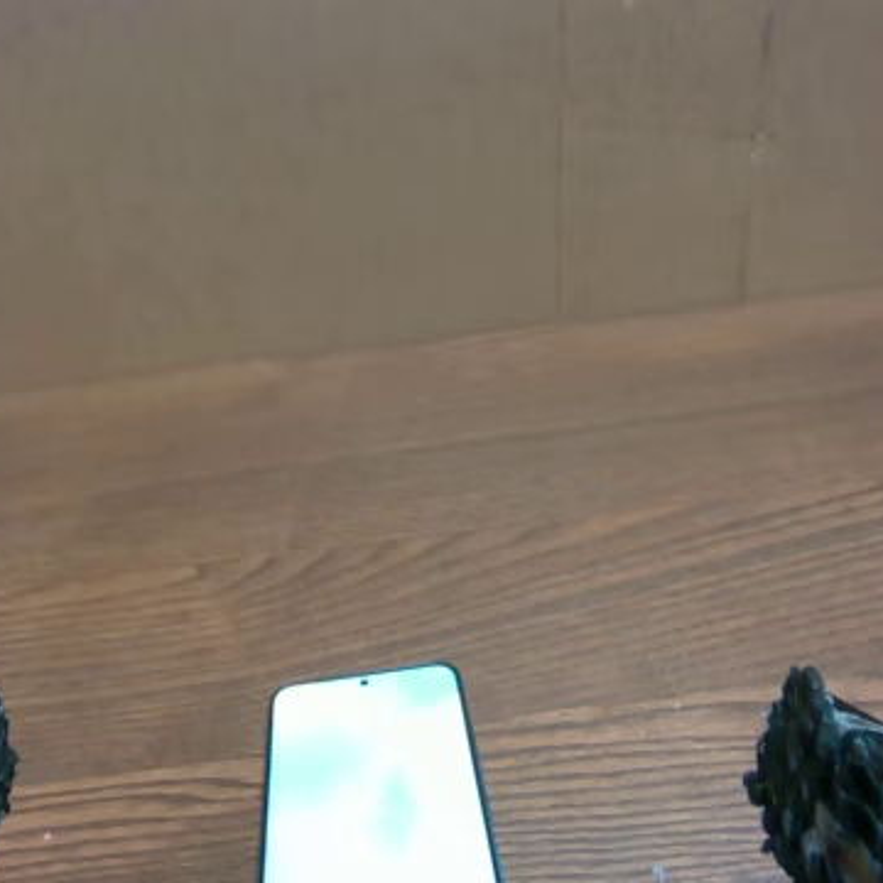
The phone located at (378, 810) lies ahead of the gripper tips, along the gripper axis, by 0.116 meters.
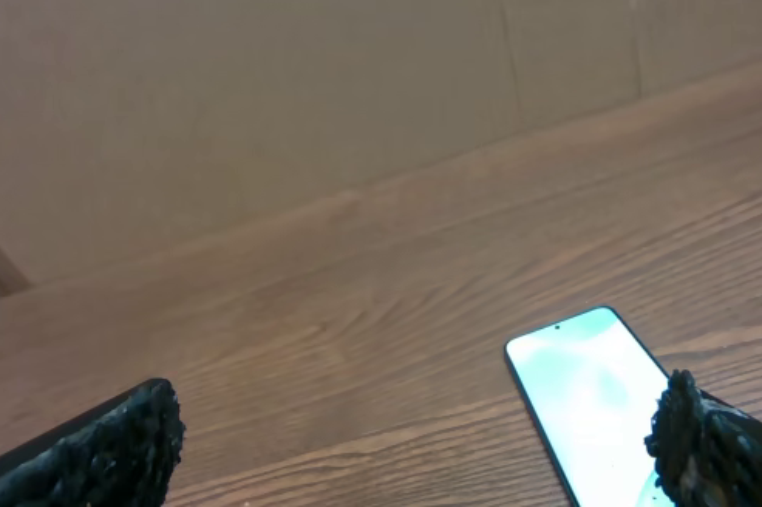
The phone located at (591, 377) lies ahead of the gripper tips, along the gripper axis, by 0.146 meters.
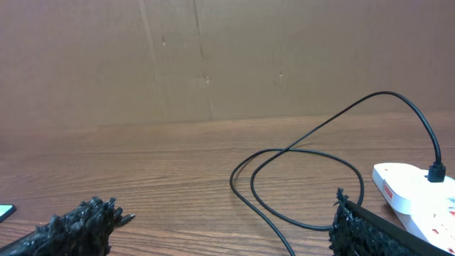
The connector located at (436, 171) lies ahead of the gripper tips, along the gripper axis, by 0.145 meters.
